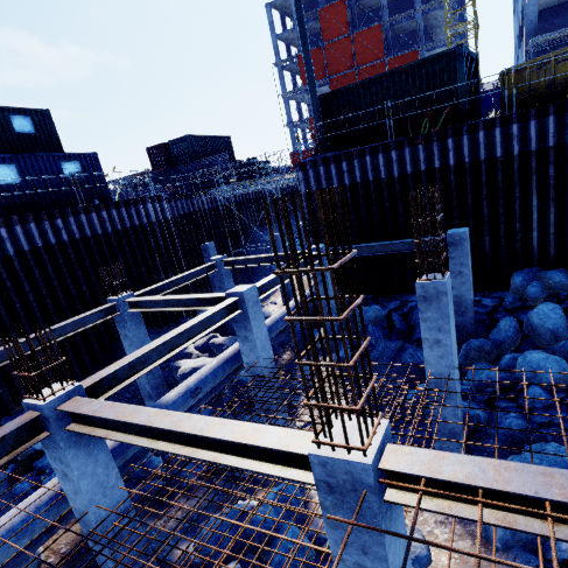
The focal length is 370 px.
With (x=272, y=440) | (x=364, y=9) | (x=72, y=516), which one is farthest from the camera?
(x=364, y=9)

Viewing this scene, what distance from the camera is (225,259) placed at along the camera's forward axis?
1660cm

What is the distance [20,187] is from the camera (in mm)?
17038

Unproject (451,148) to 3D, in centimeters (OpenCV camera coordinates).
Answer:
(592, -473, 1279)

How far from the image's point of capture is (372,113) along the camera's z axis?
15210mm

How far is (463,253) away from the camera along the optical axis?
11.4 metres

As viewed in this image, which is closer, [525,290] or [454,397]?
[454,397]

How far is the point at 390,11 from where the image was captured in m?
49.7

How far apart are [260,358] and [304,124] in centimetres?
5349

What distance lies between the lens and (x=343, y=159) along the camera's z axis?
14838 millimetres

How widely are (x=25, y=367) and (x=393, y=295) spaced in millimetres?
13033

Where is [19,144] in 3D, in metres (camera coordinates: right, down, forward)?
(-12.73, -6.75, 19.45)

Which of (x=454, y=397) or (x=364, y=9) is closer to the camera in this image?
(x=454, y=397)

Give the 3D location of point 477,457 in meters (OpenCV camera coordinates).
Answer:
(1.65, 1.48, 3.00)

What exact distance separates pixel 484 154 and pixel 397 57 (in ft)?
135

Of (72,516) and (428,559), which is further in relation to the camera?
(72,516)

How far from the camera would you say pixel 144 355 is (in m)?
7.50

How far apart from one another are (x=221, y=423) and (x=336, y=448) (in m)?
1.63

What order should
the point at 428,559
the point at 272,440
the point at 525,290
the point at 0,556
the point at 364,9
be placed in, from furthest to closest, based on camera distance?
the point at 364,9 > the point at 525,290 > the point at 0,556 > the point at 428,559 > the point at 272,440

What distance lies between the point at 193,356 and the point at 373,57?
4615cm

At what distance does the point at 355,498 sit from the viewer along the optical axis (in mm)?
3244

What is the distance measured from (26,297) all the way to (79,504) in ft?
35.4

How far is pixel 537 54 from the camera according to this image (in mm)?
22556
